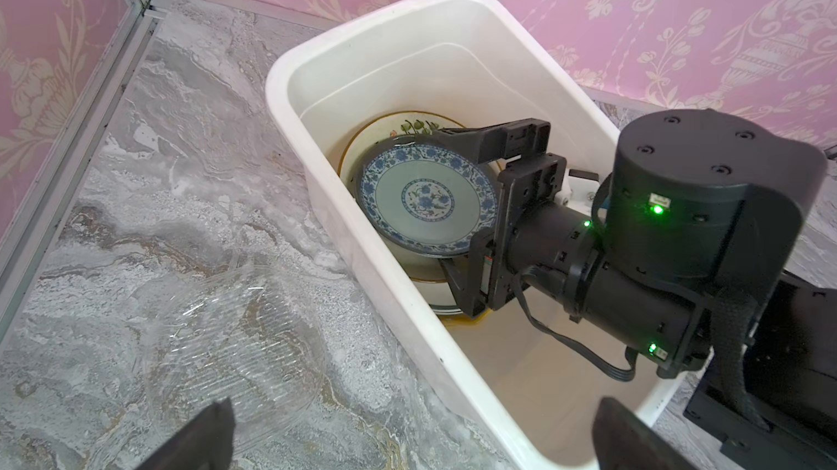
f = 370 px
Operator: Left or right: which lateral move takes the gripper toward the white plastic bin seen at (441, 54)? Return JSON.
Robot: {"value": "right"}
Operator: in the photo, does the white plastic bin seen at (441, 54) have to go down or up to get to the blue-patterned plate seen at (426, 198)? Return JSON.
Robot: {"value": "down"}
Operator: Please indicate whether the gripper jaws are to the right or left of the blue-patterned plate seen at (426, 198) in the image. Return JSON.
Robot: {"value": "left"}
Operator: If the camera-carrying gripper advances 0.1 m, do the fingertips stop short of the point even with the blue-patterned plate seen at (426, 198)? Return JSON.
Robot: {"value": true}
